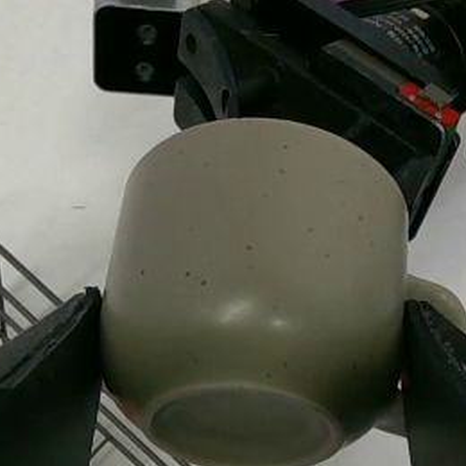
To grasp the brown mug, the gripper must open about 6.8 centimetres.
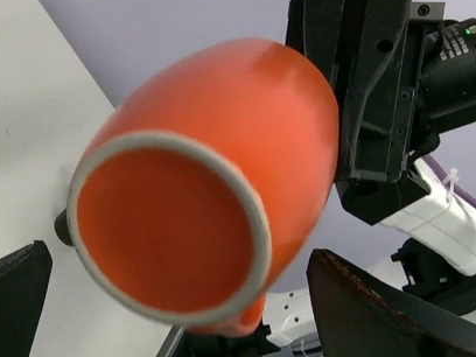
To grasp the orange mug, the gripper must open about 6.4 centimetres.
